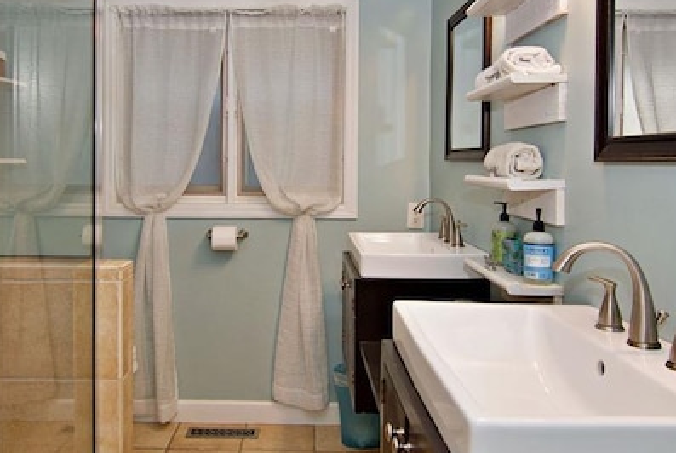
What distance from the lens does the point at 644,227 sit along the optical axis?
1.20m

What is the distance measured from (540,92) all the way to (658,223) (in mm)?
578

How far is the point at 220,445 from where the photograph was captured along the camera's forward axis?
8.39 feet

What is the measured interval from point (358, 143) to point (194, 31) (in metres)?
0.95

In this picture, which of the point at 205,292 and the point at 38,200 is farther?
the point at 205,292

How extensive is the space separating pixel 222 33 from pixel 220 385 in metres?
1.71

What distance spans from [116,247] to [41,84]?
3.91 ft

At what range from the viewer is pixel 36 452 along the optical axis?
1.63m

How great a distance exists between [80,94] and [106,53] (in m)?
0.86

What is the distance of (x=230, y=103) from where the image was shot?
262 cm

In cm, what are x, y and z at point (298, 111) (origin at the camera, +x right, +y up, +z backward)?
(-19, 55, -261)

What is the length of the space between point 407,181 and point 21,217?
174 cm

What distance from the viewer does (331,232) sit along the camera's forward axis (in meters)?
2.72

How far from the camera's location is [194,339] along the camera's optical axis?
2739 mm

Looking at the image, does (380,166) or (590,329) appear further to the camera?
(380,166)

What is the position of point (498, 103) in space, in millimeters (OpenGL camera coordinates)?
(560, 440, -1973)

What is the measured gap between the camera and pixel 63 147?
1.75 m

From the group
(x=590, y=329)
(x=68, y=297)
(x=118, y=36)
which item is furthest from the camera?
(x=118, y=36)

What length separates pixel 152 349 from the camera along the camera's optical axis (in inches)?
105

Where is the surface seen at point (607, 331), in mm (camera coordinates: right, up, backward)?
(538, -206, -1183)

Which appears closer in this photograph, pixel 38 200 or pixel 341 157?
pixel 38 200

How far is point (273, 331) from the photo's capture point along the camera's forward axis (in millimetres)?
2758

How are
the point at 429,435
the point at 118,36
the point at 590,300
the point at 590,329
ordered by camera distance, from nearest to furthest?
the point at 429,435, the point at 590,329, the point at 590,300, the point at 118,36
